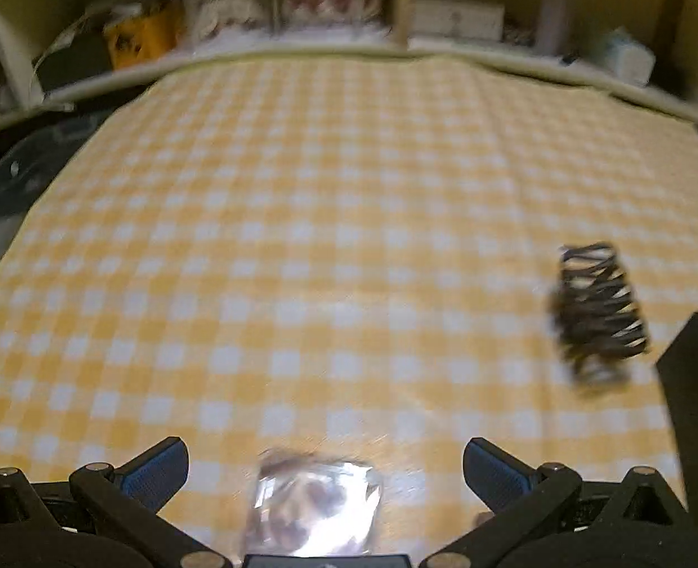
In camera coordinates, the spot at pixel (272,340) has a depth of 10.1 in.
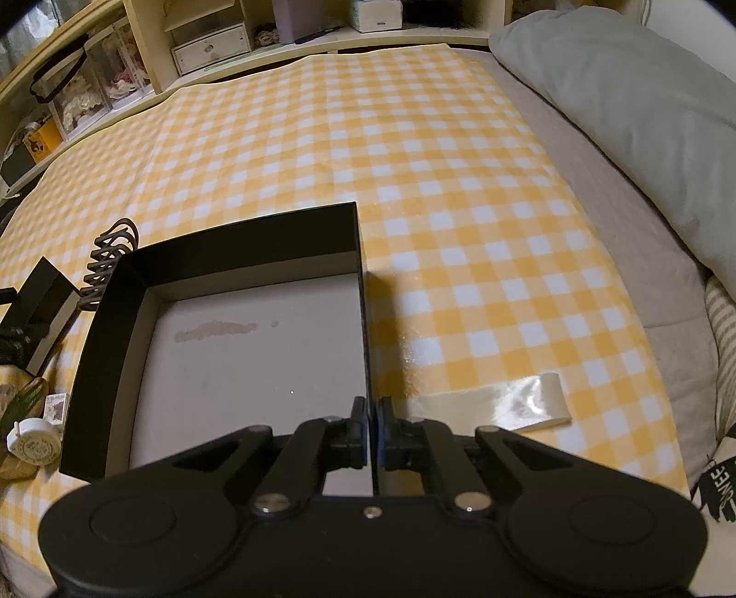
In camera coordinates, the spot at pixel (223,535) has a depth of 1.7 in.
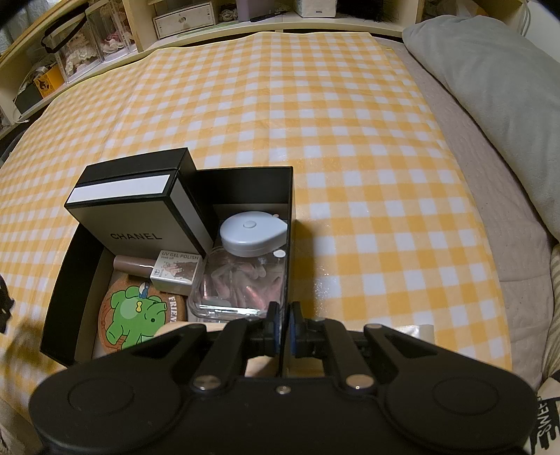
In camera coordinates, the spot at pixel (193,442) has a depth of 1.4 in.
